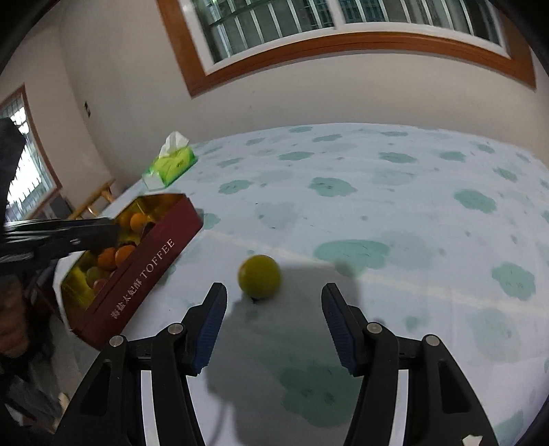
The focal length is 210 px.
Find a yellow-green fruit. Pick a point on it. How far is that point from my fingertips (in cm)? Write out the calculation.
Where the fingertips would meet: at (274, 291), depth ≈ 12.9 cm
Yellow-green fruit: at (259, 276), depth ≈ 15.8 cm
Ahead = object depth - fingertip depth = 15.8 - 12.9 = 2.9 cm
Right of the fingertips ≈ -1.1 cm
Down from the fingertips ≈ -0.4 cm
Total distance = √(ahead² + right² + down²) = √(2.9² + (-1.1)² + (-0.4)²) = 3.1 cm
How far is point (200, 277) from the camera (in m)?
0.213
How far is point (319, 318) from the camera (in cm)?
14.8
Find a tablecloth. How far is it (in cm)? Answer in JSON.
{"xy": [394, 213], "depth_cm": 20.4}
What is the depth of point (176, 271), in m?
0.230
